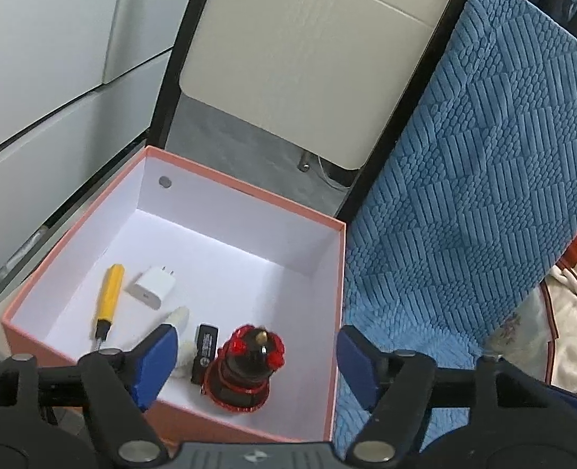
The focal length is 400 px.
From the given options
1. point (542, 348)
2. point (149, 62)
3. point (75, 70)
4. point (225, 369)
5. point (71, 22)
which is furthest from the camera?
point (149, 62)

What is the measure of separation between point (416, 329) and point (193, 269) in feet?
1.27

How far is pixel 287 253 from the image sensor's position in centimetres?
61.4

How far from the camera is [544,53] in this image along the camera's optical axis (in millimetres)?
420

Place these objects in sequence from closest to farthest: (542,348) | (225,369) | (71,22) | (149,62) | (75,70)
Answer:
(225,369)
(71,22)
(75,70)
(542,348)
(149,62)

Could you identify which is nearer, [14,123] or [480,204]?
[14,123]

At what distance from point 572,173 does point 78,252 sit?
0.70 m

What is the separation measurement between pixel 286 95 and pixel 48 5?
346 millimetres

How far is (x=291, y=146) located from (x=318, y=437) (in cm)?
162.7

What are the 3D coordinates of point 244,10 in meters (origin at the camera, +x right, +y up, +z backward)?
(-0.055, 0.308, -0.485)

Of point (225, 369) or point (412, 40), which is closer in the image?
point (225, 369)

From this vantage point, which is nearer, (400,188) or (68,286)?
(68,286)

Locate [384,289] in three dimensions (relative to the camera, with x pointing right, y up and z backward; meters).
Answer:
(0.159, -0.089, -0.644)

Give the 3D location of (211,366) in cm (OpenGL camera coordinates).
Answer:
(-8.2, -14.3, -41.1)

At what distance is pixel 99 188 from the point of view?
30.87 inches

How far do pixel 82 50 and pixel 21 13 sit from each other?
6.37 inches

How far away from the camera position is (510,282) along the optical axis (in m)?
0.61

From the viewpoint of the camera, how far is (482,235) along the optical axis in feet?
1.89

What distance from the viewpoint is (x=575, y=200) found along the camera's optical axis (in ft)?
1.68

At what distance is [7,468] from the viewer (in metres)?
0.04

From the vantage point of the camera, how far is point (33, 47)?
1.253 ft

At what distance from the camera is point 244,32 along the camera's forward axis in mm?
500

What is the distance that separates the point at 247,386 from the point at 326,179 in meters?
1.45
